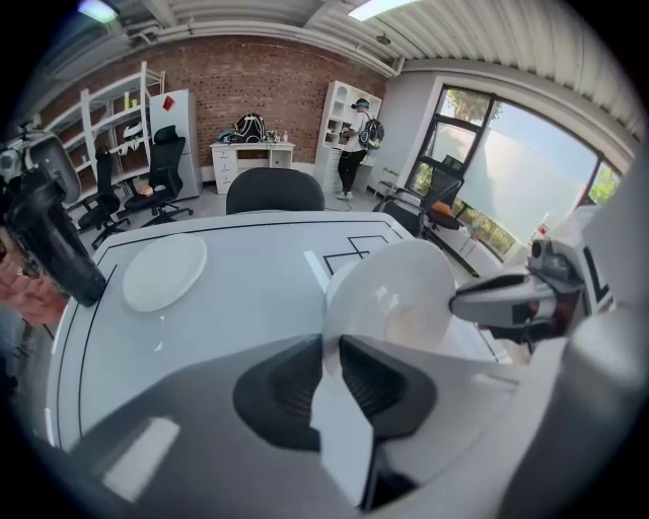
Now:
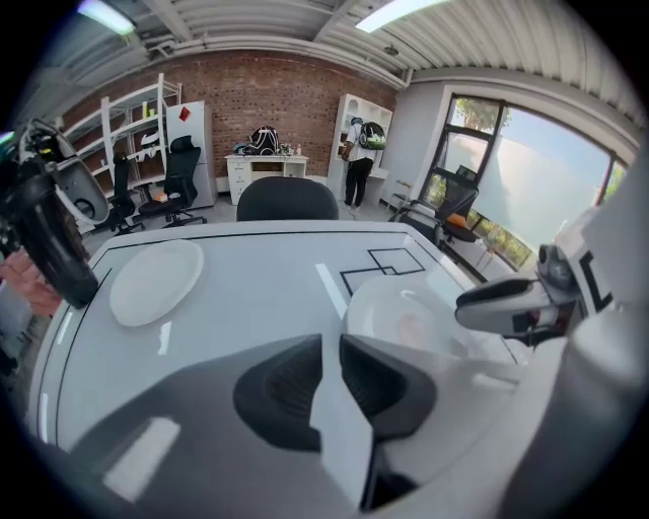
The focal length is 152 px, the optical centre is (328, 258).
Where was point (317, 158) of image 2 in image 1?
[304, 145]
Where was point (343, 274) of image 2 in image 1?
[326, 258]
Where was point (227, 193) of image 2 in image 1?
[212, 182]
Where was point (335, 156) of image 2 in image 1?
[322, 143]
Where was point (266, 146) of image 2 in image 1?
[251, 133]
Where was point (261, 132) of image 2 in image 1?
[246, 119]
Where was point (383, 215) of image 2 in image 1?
[370, 202]
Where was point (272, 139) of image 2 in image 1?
[258, 126]
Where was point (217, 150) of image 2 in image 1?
[201, 139]
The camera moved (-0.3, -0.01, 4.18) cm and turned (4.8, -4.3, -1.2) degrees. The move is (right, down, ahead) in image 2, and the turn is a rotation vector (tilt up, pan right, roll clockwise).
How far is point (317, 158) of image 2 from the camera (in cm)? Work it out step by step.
Match in image 1: (304, 145)
Lens distortion: too large to triangulate
Estimated depth: about 254.1 cm
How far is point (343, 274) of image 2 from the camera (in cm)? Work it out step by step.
Match in image 1: (326, 258)
Lens distortion: small
With the camera's turn undone = (326, 258) rotated by (-4.8, 4.3, 1.2) degrees = (337, 271)
Parallax in x = 337 - 343 = -6 px, too small to triangulate
Estimated depth: about 21.5 cm
